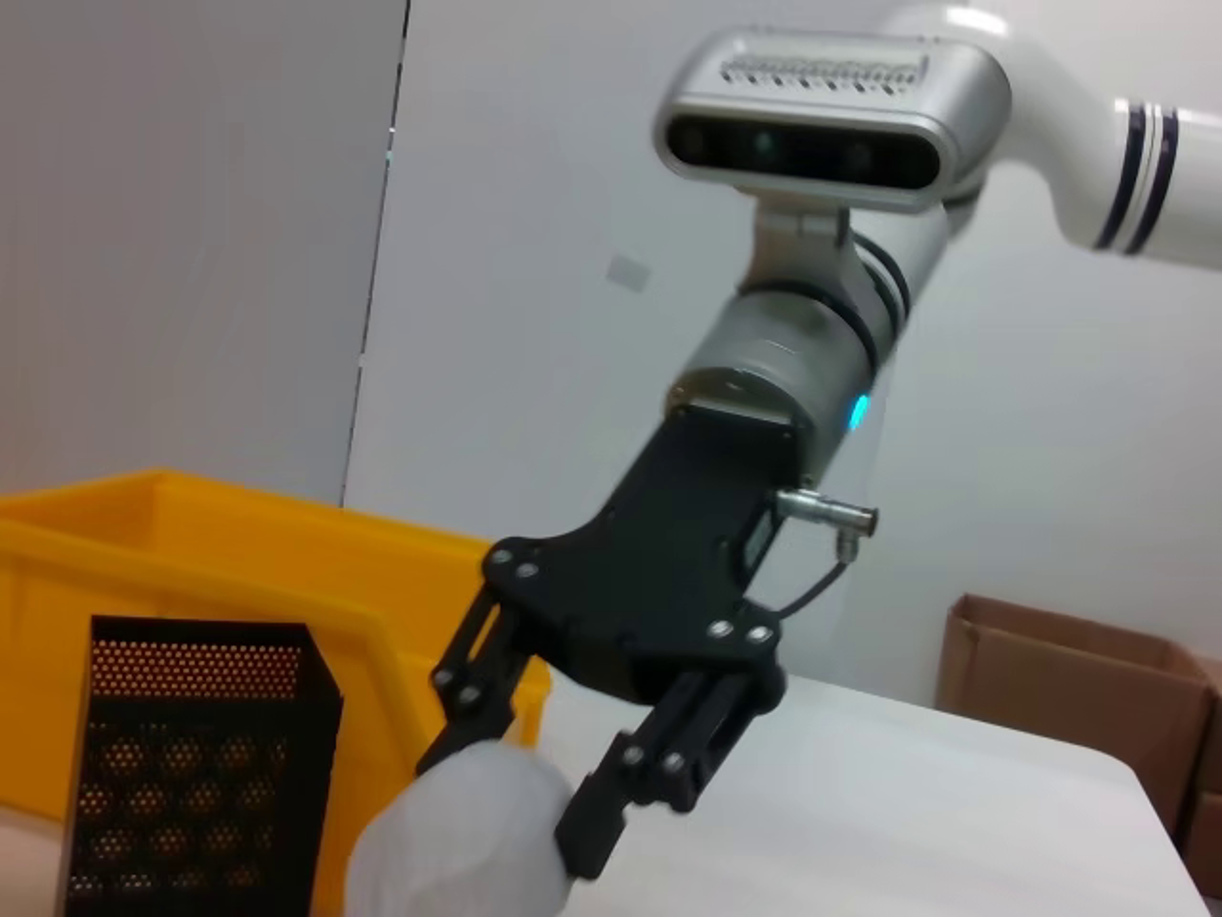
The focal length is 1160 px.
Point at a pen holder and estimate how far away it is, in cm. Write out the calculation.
Pixel: (191, 763)
Endpoints: (76, 759), (330, 784)
Size in the image = √((330 - 76)² + (784 - 759)²) = 255 px
Physical size ≈ 7.3 cm
Distance from the camera = focal length × physical size / size in the image = 1160 × 7.3 / 255 = 33.2 cm
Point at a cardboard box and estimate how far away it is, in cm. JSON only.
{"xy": [1070, 671], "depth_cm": 244.0}
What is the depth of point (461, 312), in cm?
89.7
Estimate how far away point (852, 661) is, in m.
2.816
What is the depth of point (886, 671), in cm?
280.4
